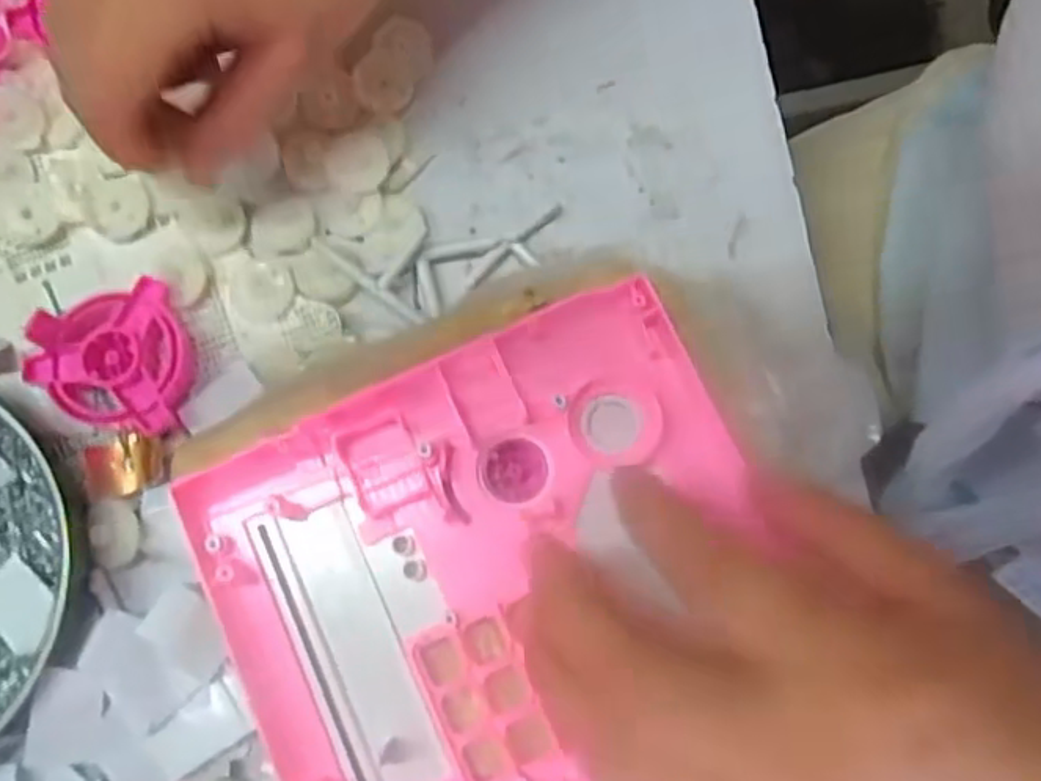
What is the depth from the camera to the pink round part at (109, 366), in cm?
30.3
